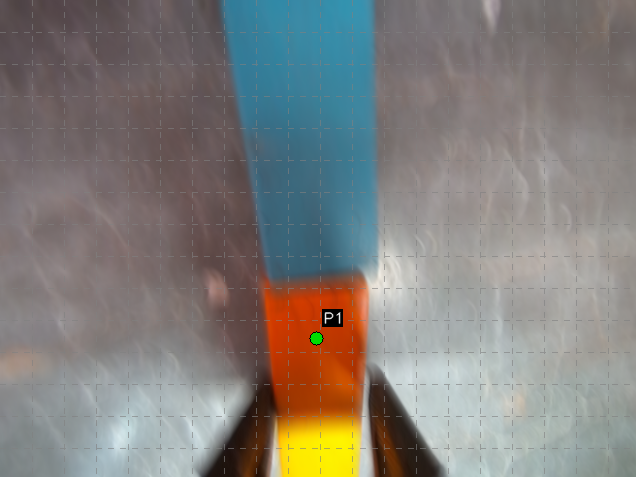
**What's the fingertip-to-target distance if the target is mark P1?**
about 2.9 cm

